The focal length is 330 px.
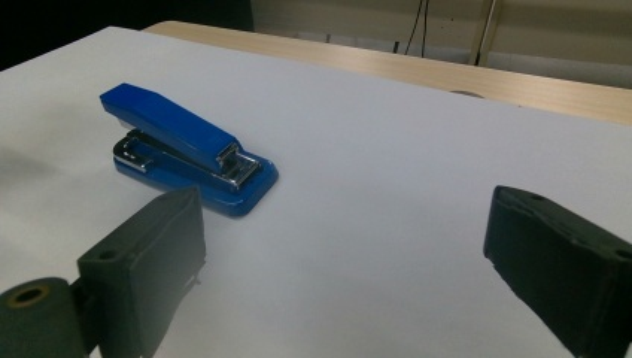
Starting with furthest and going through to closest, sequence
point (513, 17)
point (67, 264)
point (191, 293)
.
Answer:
point (513, 17), point (67, 264), point (191, 293)

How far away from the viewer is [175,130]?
8.25 inches

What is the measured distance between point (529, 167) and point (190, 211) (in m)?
0.22

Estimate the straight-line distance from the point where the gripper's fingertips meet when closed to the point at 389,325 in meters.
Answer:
0.08

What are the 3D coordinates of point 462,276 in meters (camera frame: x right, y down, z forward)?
(0.076, 0.051, 0.168)

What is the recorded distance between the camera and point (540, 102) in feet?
1.01

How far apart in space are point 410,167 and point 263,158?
0.10 meters

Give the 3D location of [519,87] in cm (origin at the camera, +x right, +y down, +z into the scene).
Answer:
(20.8, -9.3, 32.8)

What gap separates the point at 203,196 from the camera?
0.21m

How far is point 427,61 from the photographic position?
386 mm

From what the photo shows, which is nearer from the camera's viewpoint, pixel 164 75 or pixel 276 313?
pixel 276 313

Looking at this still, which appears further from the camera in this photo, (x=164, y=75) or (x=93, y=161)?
(x=164, y=75)

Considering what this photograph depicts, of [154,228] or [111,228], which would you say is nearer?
[154,228]

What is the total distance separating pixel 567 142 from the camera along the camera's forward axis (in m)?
0.23

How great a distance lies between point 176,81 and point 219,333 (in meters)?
0.29

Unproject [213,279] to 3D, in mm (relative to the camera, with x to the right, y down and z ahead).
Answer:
(-57, 56, 180)

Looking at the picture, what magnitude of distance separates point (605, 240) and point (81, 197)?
28.9cm

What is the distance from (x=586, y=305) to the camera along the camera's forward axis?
65mm

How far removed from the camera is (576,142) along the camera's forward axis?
230 mm

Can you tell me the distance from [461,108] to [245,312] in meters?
0.23

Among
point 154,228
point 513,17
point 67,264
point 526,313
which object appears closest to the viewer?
point 154,228

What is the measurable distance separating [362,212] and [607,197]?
0.15m

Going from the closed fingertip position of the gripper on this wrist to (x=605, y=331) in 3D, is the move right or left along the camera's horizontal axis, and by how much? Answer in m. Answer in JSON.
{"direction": "right", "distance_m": 0.047}

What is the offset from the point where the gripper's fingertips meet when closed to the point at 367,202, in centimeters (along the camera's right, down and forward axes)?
(2.5, 0.9, 9.8)

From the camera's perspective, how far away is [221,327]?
6.32 inches

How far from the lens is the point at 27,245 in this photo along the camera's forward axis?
0.688ft

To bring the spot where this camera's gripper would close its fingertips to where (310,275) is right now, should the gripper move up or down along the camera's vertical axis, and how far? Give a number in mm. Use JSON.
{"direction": "down", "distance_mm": 46}
